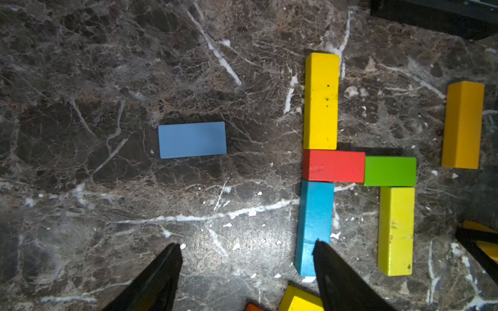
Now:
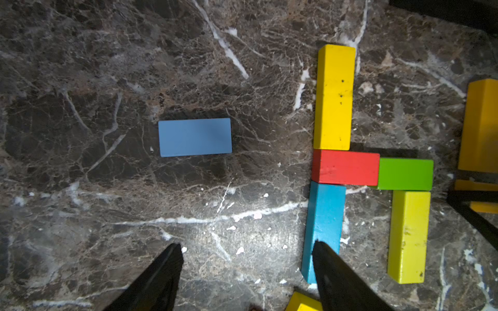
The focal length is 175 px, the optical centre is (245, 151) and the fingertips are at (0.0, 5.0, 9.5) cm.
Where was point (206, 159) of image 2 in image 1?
[203, 160]
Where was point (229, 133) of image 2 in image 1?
[224, 135]
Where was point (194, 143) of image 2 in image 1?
[192, 145]
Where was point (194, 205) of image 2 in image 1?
[192, 203]
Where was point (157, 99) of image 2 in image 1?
[157, 105]
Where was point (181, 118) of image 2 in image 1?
[179, 122]
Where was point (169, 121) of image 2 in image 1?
[168, 125]
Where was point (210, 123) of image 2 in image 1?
[207, 126]
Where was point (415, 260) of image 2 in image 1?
[402, 253]
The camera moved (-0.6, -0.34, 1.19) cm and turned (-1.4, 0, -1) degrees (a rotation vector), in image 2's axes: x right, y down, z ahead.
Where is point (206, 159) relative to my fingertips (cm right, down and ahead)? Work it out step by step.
Match in image 1: (203, 160)
Lens distortion: small
With the camera's turn undone = (203, 160) rotated by (1.4, 0, 1) degrees = (203, 155)
Parallax in y = 155 - 159 = -4 px, too small to triangulate
Depth by eye ≈ 16.5 cm
Right of the camera = (x - centre x) × depth / focal length = (206 - 245) × 16.5 / 175 = -3.7 cm
Down from the camera = (y - centre y) × depth / focal length = (159 - 151) × 16.5 / 175 = 0.8 cm
Offset = (right, down, depth) - fingertips = (-3.7, 0.8, 16.5) - (0.0, 5.0, 9.5) = (-3.7, -4.2, 7.0) cm
If I closed now, would that point be between the fingertips? no
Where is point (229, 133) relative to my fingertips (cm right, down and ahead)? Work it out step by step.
Match in image 1: (224, 135)
Lens distortion: small
With the camera's turn undone = (224, 135) rotated by (1.4, 0, 1) degrees = (224, 130)
Parallax in x = 224 - 229 = -5 px, too small to triangulate
Depth by eye ≈ 15.2 cm
Right of the camera = (x - centre x) × depth / focal length = (229 - 245) × 15.2 / 175 = -1.4 cm
Down from the camera = (y - centre y) × depth / focal length = (133 - 151) × 15.2 / 175 = -1.6 cm
Offset = (right, down, depth) - fingertips = (-1.4, -1.6, 15.2) - (0.0, 5.0, 9.5) = (-1.4, -6.6, 5.7) cm
If I closed now, would that point be between the fingertips? no
